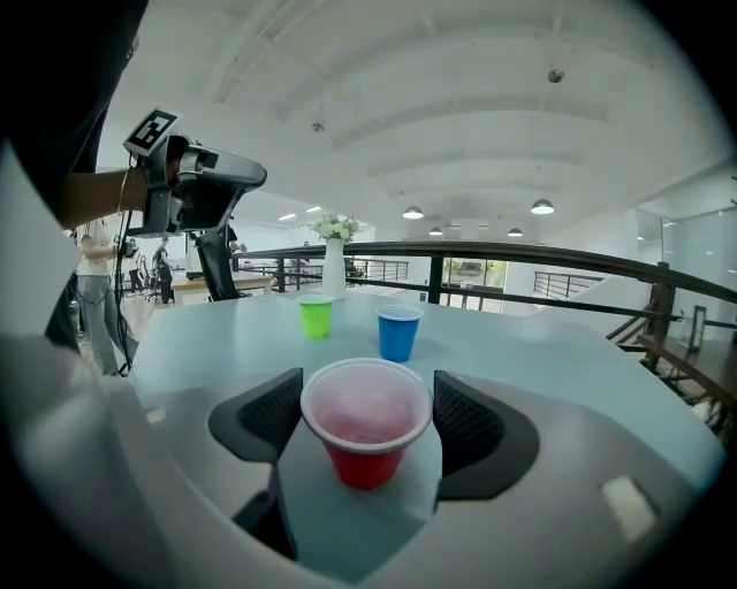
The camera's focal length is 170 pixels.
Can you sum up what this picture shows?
A gripper's wide-angle camera looks across a pale table where a red cup sits between its black fingers, with two more cups and a vase of flowers beyond.
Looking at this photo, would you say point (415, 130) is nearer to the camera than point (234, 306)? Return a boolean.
false
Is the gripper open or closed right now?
Open, around a red cup
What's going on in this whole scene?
Several colourful cups stand on a light blue-green table, with the nearest one between the gripper's fingers. Someone on the left holds up another device with a black-and-white marker on it. Behind the table are a dark railing and a bright, white room with hanging lamps and more people.
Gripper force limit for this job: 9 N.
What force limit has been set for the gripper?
9 N
